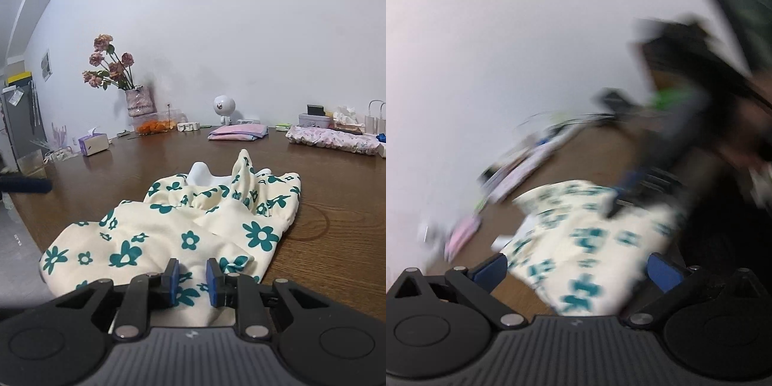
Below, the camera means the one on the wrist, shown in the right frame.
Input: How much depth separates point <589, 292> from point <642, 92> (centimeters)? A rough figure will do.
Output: 89
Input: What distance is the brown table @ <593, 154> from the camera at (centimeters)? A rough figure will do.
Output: 46
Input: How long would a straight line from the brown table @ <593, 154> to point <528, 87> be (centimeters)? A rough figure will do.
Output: 56
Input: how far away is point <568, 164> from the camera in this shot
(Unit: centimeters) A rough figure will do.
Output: 51
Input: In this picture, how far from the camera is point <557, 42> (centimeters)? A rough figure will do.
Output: 83
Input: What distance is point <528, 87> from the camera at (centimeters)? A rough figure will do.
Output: 82
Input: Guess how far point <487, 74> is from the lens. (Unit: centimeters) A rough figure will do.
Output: 73
